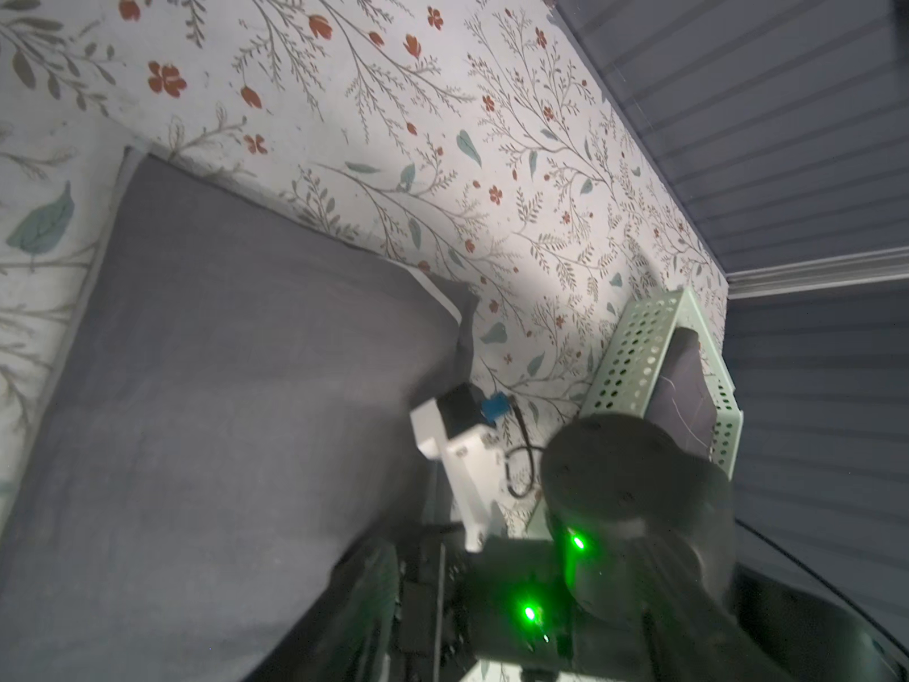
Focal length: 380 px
Prompt: How far is the grey pillowcase at pixel <225, 448> from the end of the gripper fingers?
Response: Approximately 199 millimeters.

